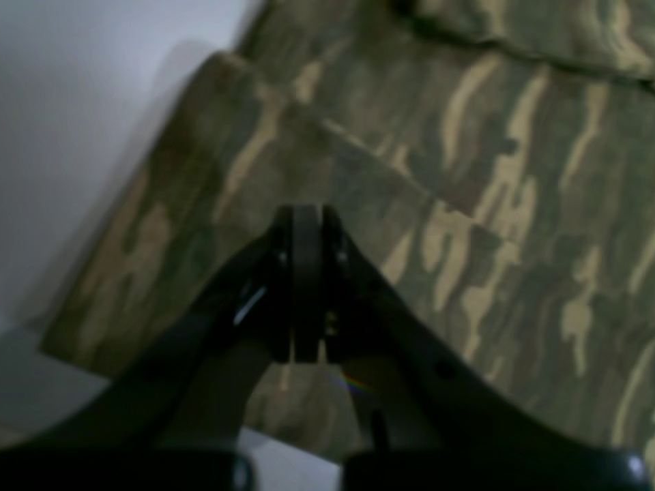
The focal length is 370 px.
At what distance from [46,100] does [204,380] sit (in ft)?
0.396

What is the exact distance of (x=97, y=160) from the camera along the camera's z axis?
12.8cm

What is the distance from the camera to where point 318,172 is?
0.154m

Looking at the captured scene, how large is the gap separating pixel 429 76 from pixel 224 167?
0.106 meters

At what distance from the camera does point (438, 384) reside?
61 millimetres

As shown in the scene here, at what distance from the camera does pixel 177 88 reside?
0.138 m

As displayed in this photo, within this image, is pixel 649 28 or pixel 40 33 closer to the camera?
pixel 40 33

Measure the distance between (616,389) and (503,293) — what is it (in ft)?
0.311

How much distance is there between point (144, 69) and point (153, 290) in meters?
0.082

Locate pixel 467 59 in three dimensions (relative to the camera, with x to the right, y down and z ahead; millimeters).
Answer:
(67, -89, 183)

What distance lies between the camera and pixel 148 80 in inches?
5.29

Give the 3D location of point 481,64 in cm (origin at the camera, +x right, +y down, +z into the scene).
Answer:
(7.5, -8.8, 18.6)

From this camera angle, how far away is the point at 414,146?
0.172 metres

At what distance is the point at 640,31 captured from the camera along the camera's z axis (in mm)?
233

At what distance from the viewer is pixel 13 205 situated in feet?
0.389

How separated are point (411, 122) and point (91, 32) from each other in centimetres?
13.3

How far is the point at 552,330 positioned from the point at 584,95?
12.9 cm

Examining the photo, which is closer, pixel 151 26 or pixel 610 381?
pixel 151 26

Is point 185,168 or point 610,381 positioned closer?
point 185,168

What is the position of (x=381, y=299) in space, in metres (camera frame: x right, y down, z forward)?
(0.011, 0.012, 0.081)

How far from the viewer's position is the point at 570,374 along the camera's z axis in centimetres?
20.3
